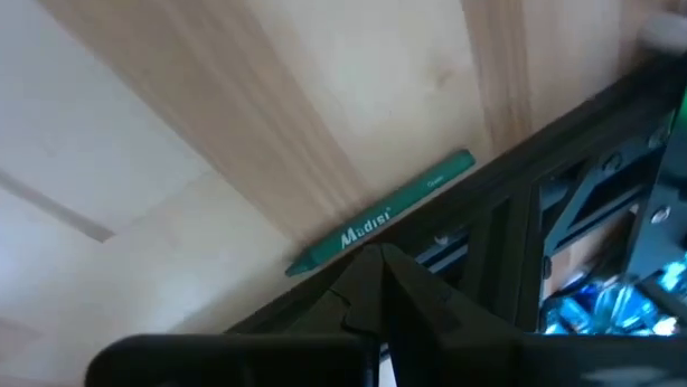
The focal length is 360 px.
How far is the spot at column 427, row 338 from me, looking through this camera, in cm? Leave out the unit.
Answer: 6.3
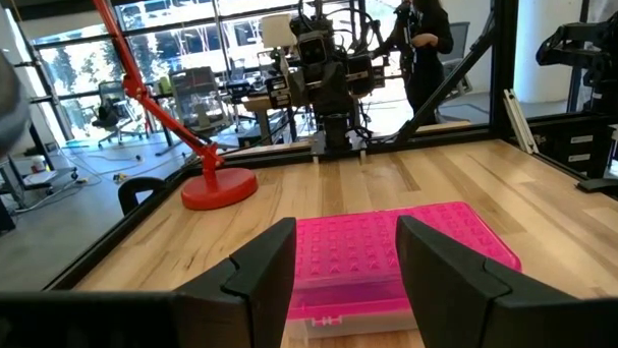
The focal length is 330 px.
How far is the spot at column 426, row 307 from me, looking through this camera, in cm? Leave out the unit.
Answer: 8.2
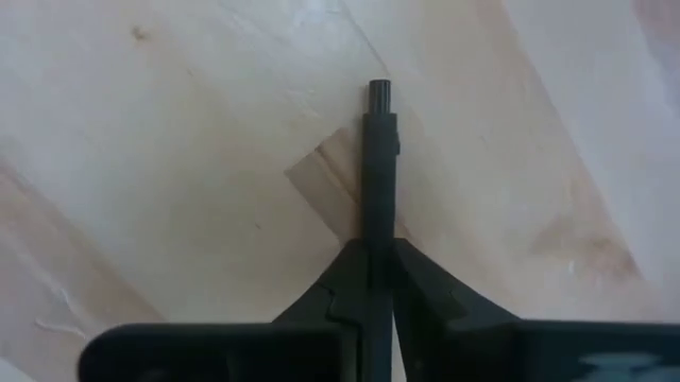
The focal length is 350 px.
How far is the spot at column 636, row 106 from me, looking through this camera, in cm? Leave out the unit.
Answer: 12.6
